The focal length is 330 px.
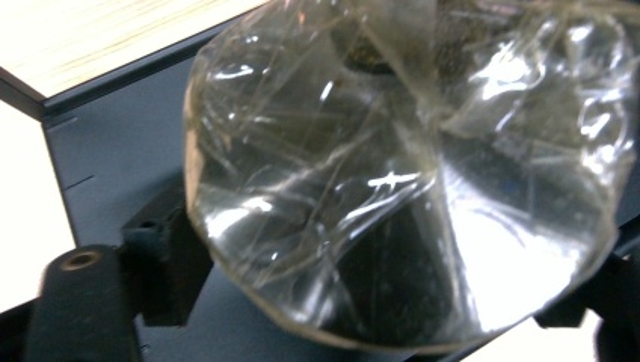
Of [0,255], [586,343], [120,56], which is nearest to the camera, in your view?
[586,343]

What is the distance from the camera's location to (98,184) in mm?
163

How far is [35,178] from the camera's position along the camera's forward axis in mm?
179

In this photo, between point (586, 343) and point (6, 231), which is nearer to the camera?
point (586, 343)

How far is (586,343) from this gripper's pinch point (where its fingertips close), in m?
0.117

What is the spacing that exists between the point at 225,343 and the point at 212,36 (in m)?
0.162

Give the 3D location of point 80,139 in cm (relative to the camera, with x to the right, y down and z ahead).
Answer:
(-12.6, -2.2, 17.2)

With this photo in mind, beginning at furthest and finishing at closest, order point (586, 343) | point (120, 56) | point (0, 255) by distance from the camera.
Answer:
point (120, 56), point (0, 255), point (586, 343)

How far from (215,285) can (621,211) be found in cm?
18.1

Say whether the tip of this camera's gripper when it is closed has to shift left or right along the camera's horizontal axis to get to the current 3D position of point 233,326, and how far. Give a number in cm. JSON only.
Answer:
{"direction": "left", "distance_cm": 4.6}

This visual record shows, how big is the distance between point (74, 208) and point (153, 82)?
7.7 cm

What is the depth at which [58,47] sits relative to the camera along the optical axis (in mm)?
211

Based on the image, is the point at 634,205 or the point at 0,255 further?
the point at 0,255

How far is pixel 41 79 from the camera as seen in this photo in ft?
0.669

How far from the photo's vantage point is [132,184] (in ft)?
0.530

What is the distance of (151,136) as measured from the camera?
0.558 ft

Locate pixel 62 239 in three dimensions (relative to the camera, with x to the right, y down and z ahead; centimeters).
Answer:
(-13.2, 3.0, 16.6)

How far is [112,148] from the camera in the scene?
0.554 ft

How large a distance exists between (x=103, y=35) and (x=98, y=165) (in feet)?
0.337

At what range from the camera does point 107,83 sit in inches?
7.01

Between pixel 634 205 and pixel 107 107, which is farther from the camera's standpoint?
pixel 107 107

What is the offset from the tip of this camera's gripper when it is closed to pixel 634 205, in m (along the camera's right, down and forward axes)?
(0.128, 0.003, 0.029)

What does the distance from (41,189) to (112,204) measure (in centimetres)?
5.3

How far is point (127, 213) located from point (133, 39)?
0.401ft

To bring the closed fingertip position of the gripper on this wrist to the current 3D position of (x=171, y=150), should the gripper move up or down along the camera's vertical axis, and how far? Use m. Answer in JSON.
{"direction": "up", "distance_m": 0.023}

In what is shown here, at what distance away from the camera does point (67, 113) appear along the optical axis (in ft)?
0.581

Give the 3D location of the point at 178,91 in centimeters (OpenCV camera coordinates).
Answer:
(-7.7, -4.9, 17.9)
